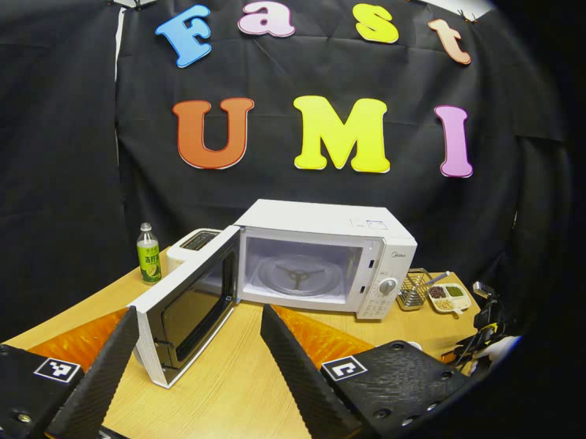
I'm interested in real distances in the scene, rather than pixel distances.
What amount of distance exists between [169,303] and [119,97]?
0.911 meters

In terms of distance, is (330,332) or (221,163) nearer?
(330,332)

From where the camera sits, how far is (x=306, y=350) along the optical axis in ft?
0.347

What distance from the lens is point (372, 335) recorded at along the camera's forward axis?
0.496m

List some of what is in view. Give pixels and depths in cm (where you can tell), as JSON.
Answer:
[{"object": "green-labelled clear bottle", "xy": [149, 253]}, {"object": "wire cutlery rack", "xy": [411, 290]}, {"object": "round pale-wood table", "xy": [224, 400]}, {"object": "white toaster", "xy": [194, 245]}, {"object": "white box-shaped microwave oven", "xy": [327, 259], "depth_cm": 71.4}]

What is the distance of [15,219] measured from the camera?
1.367 ft

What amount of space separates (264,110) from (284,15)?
0.460 m

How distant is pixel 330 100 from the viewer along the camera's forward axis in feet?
2.502

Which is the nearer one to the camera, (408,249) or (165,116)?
(408,249)

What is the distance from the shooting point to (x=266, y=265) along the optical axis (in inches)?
26.88

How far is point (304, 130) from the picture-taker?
0.789 metres

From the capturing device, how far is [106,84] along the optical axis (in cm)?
61.0

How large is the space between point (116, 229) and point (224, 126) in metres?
0.601

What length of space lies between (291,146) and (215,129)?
10.48 inches

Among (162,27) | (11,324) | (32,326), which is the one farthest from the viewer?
(162,27)

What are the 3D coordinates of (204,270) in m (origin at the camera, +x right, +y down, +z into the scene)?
(-0.134, 0.093, 0.370)

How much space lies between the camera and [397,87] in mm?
735

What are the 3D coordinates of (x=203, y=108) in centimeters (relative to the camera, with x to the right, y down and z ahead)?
(-28.5, -43.8, 75.1)
